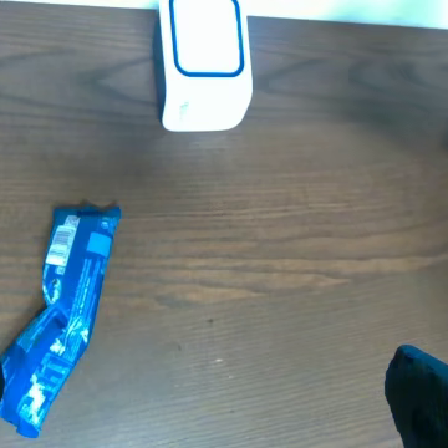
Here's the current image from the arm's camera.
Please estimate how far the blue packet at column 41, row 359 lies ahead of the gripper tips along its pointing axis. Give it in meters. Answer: about 0.157 meters
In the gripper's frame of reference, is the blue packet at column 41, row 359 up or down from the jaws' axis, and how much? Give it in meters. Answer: down: 0.153 meters
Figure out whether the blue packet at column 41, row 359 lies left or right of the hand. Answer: left
